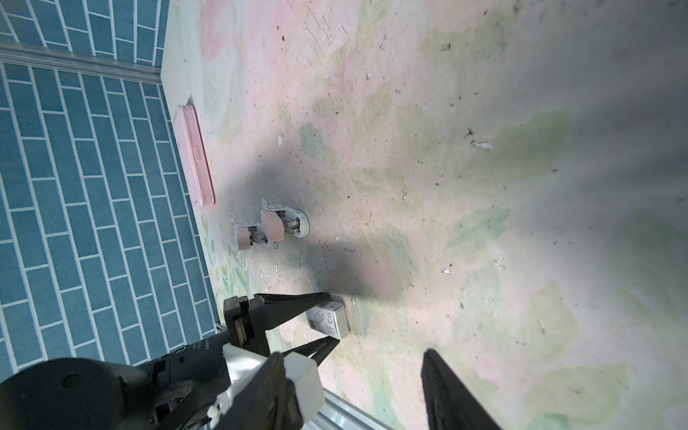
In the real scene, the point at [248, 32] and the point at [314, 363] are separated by 35.6 cm, point to point.
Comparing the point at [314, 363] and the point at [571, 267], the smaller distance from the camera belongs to the point at [571, 267].
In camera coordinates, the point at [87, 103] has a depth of 64.0 cm.
